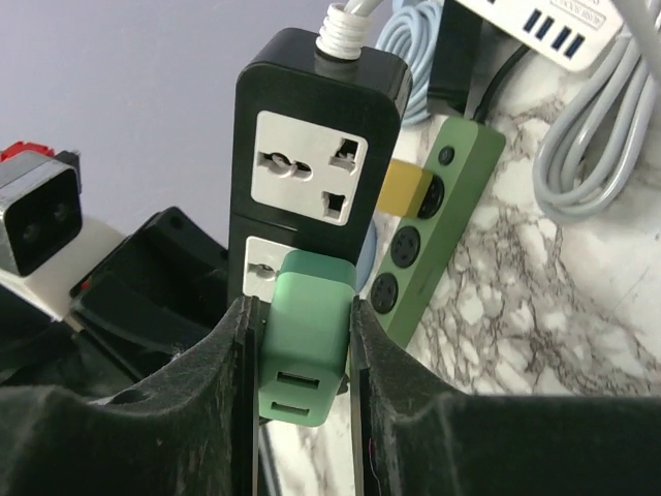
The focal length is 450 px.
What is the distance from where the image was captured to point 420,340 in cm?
38.1

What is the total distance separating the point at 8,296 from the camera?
23.8 cm

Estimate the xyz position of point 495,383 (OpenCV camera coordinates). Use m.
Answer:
(0.114, 0.094, 0.309)

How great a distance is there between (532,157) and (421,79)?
130 mm

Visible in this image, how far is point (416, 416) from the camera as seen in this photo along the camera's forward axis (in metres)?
0.04

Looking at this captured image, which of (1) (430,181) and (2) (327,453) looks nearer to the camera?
(1) (430,181)

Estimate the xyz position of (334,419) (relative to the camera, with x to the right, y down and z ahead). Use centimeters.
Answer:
(0.4, 18.1, 47.2)

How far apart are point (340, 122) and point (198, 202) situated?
0.50 m

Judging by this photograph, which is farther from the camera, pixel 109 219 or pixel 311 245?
pixel 109 219

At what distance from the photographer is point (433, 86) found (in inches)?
13.15

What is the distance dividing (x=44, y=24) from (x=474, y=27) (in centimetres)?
41.1

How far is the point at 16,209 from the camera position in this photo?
0.17 meters

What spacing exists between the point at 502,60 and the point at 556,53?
88 mm

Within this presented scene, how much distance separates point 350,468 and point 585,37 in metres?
0.40

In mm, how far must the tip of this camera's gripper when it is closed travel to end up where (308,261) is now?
15

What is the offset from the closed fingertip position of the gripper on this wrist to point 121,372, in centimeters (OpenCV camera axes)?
(-9.2, 4.0, 6.2)

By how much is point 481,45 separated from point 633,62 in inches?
6.06

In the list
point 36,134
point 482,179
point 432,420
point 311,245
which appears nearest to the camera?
point 432,420

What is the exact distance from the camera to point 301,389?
137 millimetres

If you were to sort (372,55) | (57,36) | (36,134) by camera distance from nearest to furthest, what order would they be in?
(372,55)
(57,36)
(36,134)

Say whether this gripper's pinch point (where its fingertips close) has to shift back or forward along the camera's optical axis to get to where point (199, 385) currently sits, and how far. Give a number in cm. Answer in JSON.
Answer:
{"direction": "back", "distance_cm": 7.3}

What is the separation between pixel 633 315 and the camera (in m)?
0.24

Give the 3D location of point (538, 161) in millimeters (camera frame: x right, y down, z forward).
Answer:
(131, -54, 284)

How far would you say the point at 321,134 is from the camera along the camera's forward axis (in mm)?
134

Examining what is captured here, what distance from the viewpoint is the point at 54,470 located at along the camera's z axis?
0.109ft

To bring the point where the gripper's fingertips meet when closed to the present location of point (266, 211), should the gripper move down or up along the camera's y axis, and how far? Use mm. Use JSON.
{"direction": "up", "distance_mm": 32}

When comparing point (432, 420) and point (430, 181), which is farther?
point (430, 181)
